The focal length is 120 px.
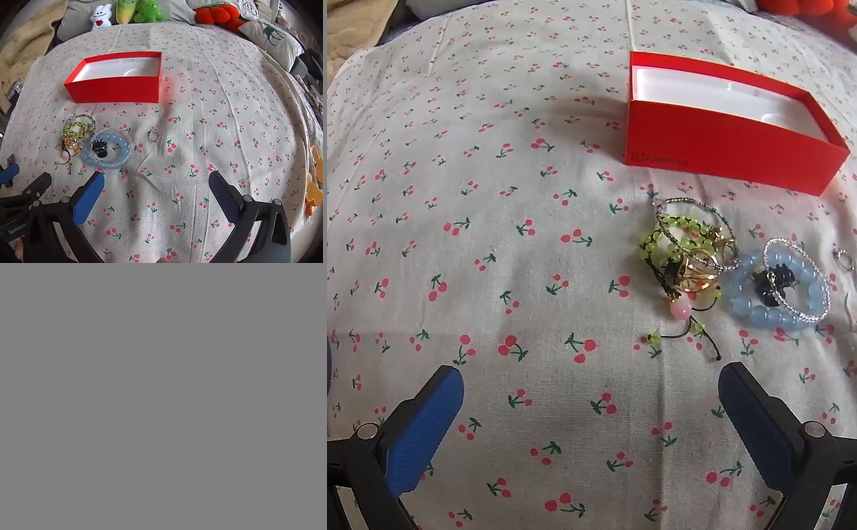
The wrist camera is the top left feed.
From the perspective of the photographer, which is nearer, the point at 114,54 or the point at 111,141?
the point at 111,141

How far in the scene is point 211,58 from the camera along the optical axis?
290mm

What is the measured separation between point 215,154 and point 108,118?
176 mm

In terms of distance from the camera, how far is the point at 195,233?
10.8cm

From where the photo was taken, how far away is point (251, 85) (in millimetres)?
236

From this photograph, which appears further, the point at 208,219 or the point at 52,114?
the point at 52,114

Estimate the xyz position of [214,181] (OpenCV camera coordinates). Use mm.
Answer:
(47, 37, 92)

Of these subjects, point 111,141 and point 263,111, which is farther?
point 263,111

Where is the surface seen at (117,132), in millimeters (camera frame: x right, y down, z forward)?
(-61, -6, 183)

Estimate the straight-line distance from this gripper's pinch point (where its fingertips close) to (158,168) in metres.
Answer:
0.023

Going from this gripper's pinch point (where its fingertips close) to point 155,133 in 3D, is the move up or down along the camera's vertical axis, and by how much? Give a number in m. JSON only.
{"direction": "up", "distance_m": 0.042}

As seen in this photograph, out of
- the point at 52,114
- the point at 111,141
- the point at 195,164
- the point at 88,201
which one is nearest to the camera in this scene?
the point at 88,201

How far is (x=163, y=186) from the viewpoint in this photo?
137mm

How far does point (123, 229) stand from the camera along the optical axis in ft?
0.362

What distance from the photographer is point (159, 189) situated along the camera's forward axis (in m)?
0.136

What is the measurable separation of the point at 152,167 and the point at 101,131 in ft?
0.305

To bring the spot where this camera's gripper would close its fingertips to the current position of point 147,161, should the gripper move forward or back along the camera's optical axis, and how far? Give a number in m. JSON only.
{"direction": "forward", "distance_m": 0.030}

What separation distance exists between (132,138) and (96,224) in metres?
0.131

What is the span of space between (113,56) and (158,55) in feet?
0.314

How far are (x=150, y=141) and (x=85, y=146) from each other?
104 mm

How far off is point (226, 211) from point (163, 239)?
0.088 metres

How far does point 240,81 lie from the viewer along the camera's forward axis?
242mm

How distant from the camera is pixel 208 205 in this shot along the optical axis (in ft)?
0.402

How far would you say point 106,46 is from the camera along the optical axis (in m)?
0.321

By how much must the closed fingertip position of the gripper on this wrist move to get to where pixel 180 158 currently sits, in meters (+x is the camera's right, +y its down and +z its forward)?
(0.028, -0.008, 0.030)

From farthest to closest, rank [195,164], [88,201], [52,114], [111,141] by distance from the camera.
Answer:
[52,114] > [111,141] > [195,164] > [88,201]

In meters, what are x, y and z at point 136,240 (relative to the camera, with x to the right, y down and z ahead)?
(-0.026, 0.119, 0.104)
